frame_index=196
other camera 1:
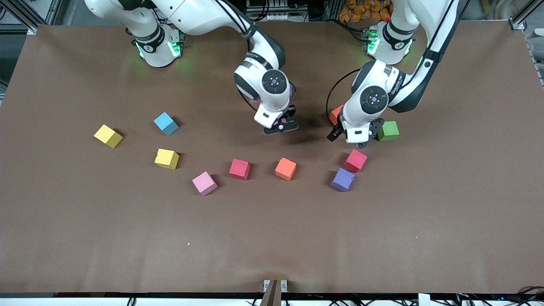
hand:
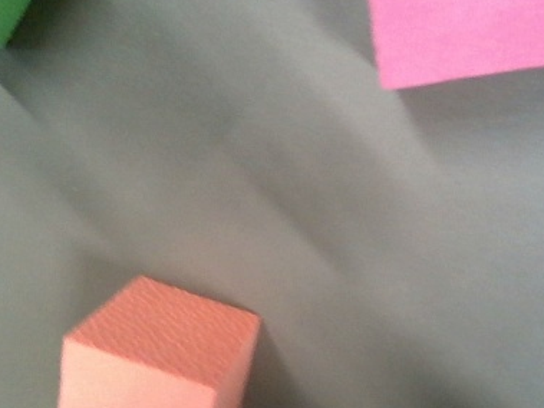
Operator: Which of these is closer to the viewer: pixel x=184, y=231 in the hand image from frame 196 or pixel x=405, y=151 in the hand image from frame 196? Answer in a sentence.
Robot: Between pixel x=184, y=231 in the hand image from frame 196 and pixel x=405, y=151 in the hand image from frame 196, the one closer to the camera is pixel x=405, y=151 in the hand image from frame 196.
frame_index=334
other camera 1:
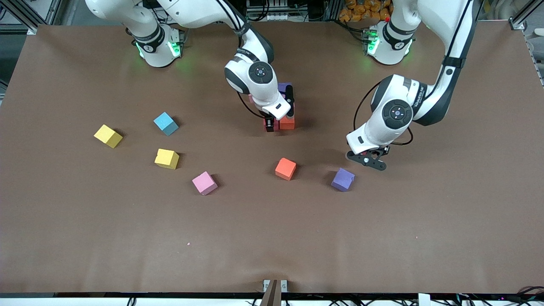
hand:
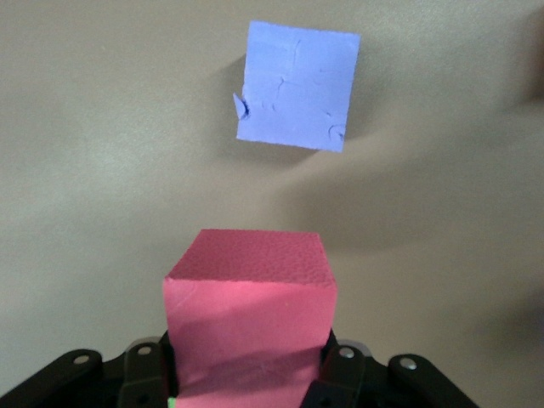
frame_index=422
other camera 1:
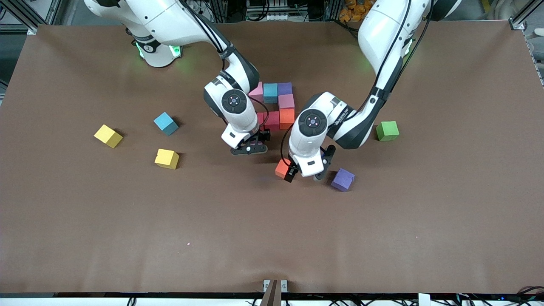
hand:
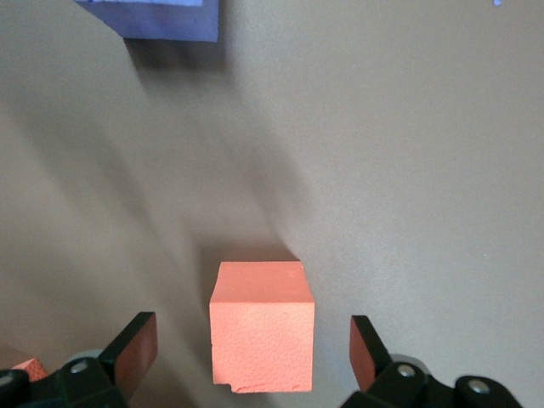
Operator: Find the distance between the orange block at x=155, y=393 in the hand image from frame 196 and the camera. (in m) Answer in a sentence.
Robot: The range from the camera to the orange block at x=155, y=393 in the hand image from frame 196 is 0.203 m.
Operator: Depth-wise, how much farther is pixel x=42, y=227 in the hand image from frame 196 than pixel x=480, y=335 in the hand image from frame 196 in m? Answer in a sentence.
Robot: Relative to pixel x=480, y=335 in the hand image from frame 196, pixel x=42, y=227 in the hand image from frame 196 is further back by 0.043 m.
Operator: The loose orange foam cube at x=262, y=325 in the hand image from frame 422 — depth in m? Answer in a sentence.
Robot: The z-distance from the camera to the loose orange foam cube at x=262, y=325 in the hand image from frame 422 is 0.186 m.
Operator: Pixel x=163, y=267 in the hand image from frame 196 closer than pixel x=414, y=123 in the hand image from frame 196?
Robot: no
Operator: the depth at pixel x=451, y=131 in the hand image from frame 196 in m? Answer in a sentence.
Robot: The distance between the lens and pixel x=451, y=131 in the hand image from frame 196 is 0.207 m.
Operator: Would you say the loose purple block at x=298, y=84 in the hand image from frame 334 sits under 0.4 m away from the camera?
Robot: yes
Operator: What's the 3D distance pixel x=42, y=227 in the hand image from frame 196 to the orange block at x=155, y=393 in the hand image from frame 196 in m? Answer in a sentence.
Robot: A string stretched from pixel x=42, y=227 in the hand image from frame 196 to the orange block at x=155, y=393 in the hand image from frame 196 would measure 0.107 m.
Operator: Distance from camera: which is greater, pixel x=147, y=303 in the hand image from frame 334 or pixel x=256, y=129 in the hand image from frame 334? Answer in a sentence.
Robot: In terms of distance to the camera, between pixel x=147, y=303 in the hand image from frame 334 and pixel x=256, y=129 in the hand image from frame 334 the larger belongs to pixel x=147, y=303 in the hand image from frame 334.
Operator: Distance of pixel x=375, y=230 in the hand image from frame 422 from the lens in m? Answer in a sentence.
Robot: Pixel x=375, y=230 in the hand image from frame 422 is at a depth of 0.241 m.
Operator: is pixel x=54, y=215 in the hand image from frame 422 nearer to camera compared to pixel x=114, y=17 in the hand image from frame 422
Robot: no
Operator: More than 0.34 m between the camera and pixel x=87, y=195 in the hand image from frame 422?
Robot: no
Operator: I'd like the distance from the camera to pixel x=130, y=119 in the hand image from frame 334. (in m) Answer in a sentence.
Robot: The distance from the camera to pixel x=130, y=119 in the hand image from frame 334 is 0.240 m.
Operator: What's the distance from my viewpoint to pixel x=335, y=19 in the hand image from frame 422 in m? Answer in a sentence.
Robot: The range from the camera to pixel x=335, y=19 in the hand image from frame 422 is 0.212 m.
